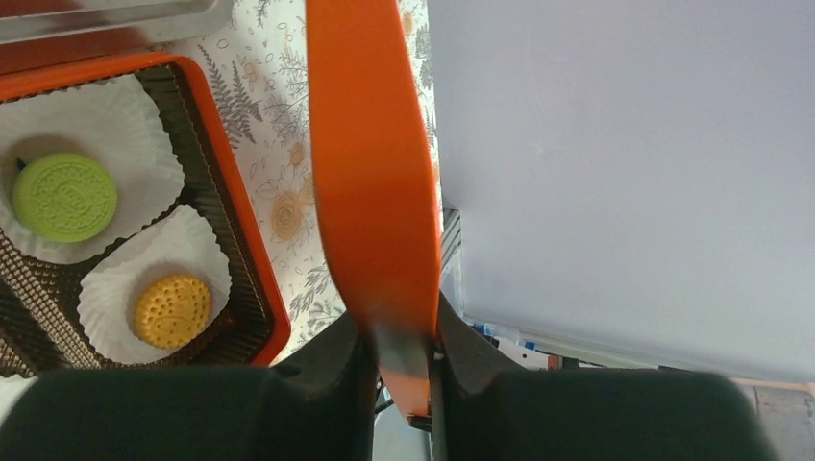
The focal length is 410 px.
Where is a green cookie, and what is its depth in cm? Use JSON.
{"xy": [63, 194], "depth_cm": 19.8}
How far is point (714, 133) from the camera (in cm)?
58.6
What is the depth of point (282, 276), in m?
0.374
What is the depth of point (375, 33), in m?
0.064
